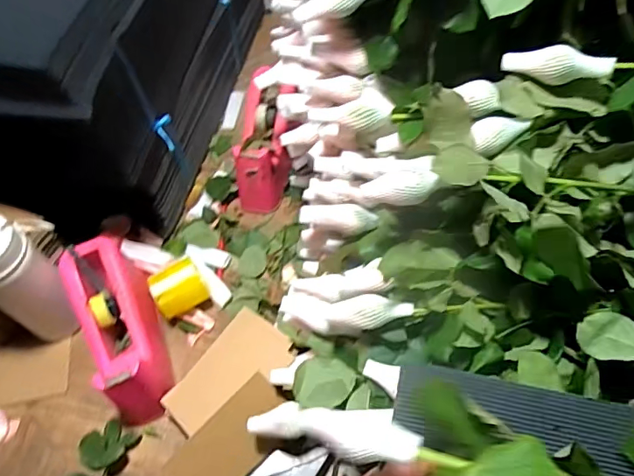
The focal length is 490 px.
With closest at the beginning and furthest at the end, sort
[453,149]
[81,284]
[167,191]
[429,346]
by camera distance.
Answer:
[453,149] → [429,346] → [81,284] → [167,191]

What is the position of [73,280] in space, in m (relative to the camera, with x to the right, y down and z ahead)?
(-0.280, 0.049, 0.561)

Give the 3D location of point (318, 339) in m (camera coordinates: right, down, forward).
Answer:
(0.002, 0.104, 0.502)

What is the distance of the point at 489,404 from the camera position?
0.38 metres

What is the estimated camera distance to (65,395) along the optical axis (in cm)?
59.5

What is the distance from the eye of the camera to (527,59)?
0.42m

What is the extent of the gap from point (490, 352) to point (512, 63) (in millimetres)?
254

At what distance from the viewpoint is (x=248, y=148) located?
659mm

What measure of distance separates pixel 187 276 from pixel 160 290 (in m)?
0.04

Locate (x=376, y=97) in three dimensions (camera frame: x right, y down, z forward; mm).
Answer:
(61, -145, 502)

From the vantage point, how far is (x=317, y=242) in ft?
2.04

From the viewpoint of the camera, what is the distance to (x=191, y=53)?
68.2cm

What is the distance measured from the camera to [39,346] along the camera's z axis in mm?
637

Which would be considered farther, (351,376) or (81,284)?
(81,284)

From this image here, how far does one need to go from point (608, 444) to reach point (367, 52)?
39.7 centimetres

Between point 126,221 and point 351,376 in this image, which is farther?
point 126,221

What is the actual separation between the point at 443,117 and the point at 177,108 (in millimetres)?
398

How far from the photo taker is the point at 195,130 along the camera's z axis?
0.73 metres

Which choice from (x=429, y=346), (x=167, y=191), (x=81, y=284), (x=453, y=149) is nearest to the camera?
(x=453, y=149)

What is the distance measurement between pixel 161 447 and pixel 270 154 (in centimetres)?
38.7

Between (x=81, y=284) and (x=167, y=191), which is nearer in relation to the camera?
(x=81, y=284)

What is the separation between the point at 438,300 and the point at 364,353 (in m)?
0.09

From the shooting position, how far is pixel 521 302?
431 mm
